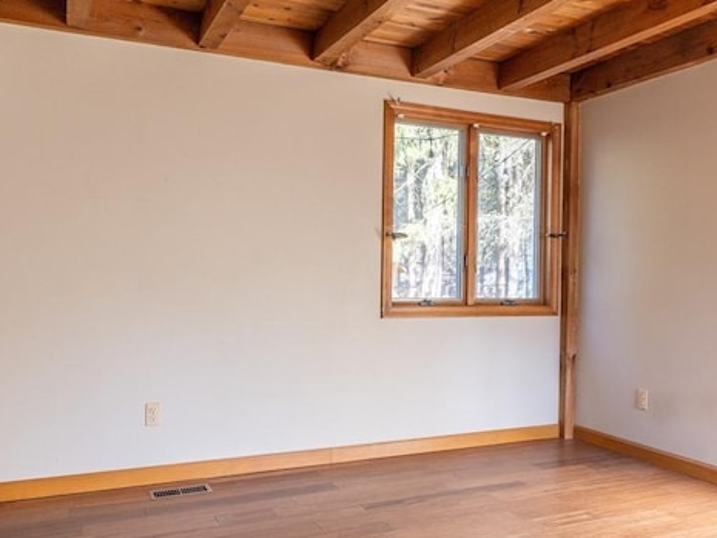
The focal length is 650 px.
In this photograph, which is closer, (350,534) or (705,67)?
(350,534)

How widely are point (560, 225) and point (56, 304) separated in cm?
312

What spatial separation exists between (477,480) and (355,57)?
2.49m

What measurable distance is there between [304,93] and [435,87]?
2.86 ft

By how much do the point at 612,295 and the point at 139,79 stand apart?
310 cm

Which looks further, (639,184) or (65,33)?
(639,184)

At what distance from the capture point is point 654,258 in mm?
3876

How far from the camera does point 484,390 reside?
4223 millimetres

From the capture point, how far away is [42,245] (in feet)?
10.8

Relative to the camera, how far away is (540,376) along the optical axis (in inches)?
173

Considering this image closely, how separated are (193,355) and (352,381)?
93 cm

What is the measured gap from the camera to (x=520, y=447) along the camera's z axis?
417 cm

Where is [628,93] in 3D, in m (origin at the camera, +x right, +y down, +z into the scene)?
(1.73, -1.13, 4.09)

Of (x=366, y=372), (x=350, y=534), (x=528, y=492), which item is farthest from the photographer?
(x=366, y=372)

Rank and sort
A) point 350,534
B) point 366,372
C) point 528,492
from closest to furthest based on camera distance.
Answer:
point 350,534 → point 528,492 → point 366,372

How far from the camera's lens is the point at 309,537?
2760 mm

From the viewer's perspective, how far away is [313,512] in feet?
9.97

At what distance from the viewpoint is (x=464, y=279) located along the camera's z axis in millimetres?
4220

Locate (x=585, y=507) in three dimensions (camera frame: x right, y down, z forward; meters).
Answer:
(1.09, 1.15, 3.08)

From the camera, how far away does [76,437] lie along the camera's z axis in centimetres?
334

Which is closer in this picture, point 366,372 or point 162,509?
point 162,509

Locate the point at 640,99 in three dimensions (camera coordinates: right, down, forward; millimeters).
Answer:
(1769, -1063, 4002)

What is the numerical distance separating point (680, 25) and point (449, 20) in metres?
1.18
